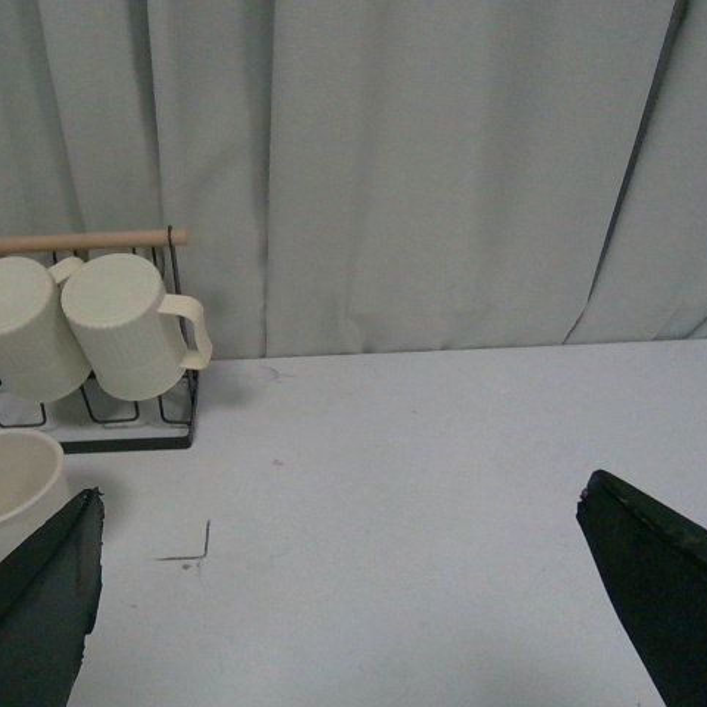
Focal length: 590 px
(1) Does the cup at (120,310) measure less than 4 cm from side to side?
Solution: No.
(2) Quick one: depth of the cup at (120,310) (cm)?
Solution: It's about 41.6 cm away.
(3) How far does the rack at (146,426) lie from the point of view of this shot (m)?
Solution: The depth is 0.535 m.
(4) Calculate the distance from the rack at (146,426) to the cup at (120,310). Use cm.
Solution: Best guess: 15.2 cm.
